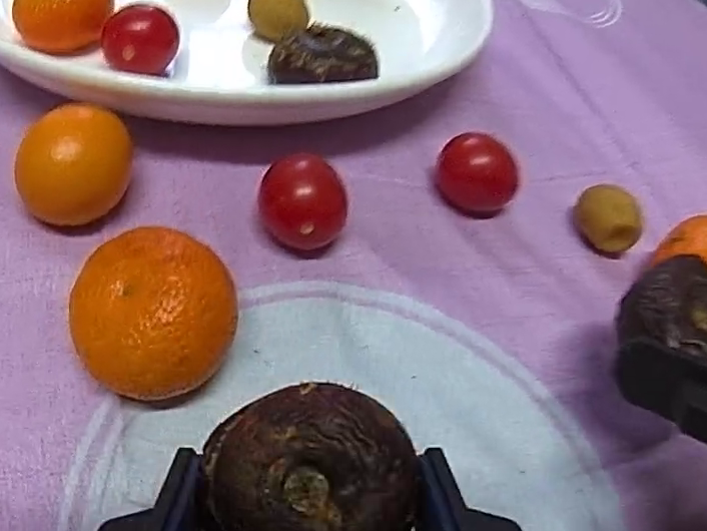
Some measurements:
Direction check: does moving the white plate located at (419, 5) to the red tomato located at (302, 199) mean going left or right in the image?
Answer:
left
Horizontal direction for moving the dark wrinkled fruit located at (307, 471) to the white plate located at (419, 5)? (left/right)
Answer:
right
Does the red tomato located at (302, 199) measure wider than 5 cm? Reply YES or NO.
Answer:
NO
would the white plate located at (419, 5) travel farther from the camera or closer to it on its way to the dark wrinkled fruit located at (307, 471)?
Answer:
closer
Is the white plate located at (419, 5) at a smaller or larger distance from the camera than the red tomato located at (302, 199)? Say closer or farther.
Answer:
farther
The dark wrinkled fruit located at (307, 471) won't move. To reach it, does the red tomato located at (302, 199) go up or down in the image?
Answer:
down
